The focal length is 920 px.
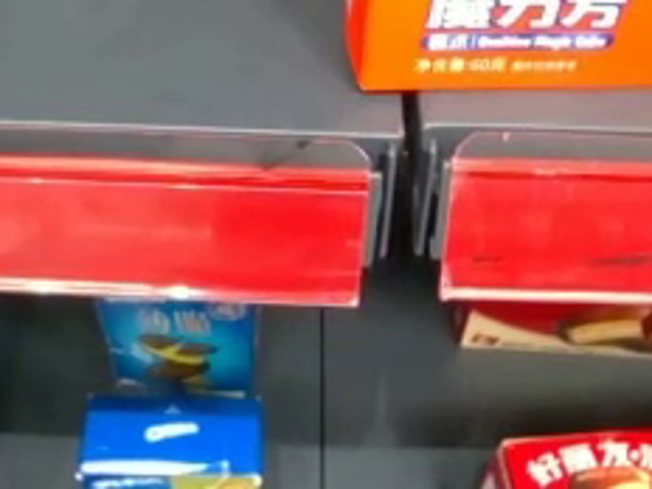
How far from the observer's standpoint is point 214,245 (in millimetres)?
247

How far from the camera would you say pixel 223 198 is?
240 millimetres

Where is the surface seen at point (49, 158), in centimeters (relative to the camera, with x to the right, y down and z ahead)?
(-7.3, -2.3, 23.6)

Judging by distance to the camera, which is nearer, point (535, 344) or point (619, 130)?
point (619, 130)

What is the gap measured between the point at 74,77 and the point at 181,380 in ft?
1.28

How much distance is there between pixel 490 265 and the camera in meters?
0.25

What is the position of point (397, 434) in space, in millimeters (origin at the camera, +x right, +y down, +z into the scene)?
(48, 132, 649)

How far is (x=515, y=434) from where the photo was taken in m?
0.65

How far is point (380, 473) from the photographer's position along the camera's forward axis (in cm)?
63.3

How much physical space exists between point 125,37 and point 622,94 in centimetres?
14.0

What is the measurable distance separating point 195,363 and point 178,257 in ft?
1.20

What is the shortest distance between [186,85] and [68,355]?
453 millimetres

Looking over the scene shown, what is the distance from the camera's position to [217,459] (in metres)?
0.49

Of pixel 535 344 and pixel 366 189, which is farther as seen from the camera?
pixel 535 344

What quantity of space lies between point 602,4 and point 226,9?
108 millimetres

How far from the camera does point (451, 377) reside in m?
0.68

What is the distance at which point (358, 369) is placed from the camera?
0.68 meters

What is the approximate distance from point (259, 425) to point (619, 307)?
279 millimetres

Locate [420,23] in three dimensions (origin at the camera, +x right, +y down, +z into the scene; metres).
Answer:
(0.023, -0.055, 0.232)

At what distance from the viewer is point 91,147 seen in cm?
24.0
